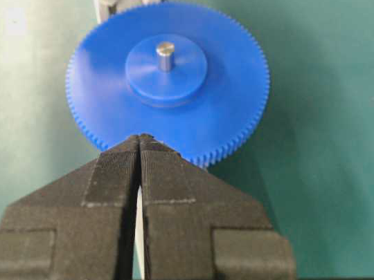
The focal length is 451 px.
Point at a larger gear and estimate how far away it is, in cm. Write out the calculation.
Pixel: (166, 101)
Edges: (69, 64), (267, 96)
Apparent size = √((267 - 69)² + (96 - 64)²) = 201 px
Real size ≈ 15.0 cm
Distance = focal length · real size / apparent size = 451 · 15.0 / 201 = 33.7 cm
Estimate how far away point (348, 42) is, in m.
0.410
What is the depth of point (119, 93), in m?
0.332
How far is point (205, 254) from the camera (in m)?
0.077
